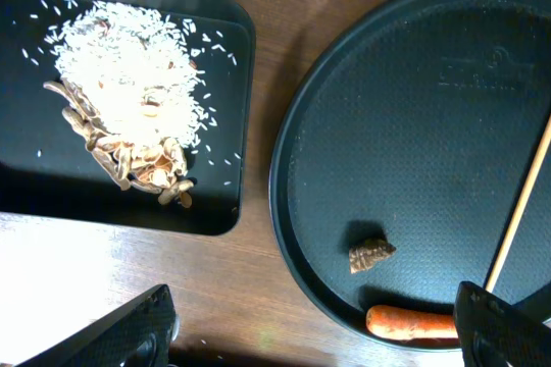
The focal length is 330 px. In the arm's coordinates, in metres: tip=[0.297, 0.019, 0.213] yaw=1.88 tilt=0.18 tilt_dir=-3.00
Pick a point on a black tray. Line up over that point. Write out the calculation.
Black tray: at (52, 185)
Spot straight below the gripper: (309, 156)
Offset right in the image ≈ -0.241 m
Offset up in the image ≈ -0.027 m
Image right, in the arm's axes = (cos(yaw), sin(yaw)) = (cos(1.88), sin(1.88)) = (-0.304, 0.953)
Image up, in the arm's axes = (-sin(yaw), cos(yaw)) = (-0.953, -0.304)
Move = offset right · image right + offset up · image up = -0.241 · (-0.304, 0.953) + (-0.027) · (-0.953, -0.304) = (0.099, -0.221) m
Goal = tip + move = (0.297, 0.019) + (0.099, -0.221) = (0.396, -0.202) m
Length of the move = √(0.099² + (-0.221)²) = 0.242 m
Lined up already (within 0.02 m)? 0.242 ≥ 0.02, so no
